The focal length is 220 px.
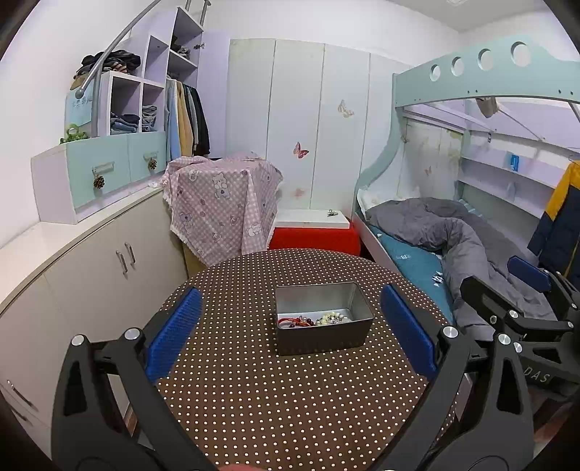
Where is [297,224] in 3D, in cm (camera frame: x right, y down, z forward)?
(4.4, 0.1, 165.0)

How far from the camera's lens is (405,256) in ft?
3.741

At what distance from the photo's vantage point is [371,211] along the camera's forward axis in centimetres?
159.2

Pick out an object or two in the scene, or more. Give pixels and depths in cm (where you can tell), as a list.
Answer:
- red string bracelet [295, 321]
- white cabinet run [91, 261]
- grey metal tin [357, 308]: 35.7 cm
- pale bead bracelet [332, 319]
- round brown polka-dot table [261, 395]: 23.1 cm
- grey duvet [453, 232]: 99.0 cm

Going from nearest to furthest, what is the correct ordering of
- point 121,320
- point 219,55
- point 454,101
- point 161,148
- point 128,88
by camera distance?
point 121,320 → point 128,88 → point 161,148 → point 219,55 → point 454,101

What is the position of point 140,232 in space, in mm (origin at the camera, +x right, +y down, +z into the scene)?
(-661, 39, 824)

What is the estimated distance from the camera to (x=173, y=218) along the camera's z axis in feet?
3.572

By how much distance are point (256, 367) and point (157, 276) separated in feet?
3.042

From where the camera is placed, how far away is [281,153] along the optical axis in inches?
68.34

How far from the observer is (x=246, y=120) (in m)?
1.614

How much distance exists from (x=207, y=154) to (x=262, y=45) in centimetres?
101.0

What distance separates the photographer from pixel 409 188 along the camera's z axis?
1.836 m

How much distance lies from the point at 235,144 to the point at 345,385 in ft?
5.762

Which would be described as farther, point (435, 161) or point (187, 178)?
point (435, 161)

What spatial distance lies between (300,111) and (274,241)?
3.364ft

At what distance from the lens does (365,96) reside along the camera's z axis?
5.091ft

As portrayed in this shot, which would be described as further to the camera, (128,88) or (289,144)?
(289,144)

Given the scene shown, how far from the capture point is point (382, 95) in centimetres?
154.2
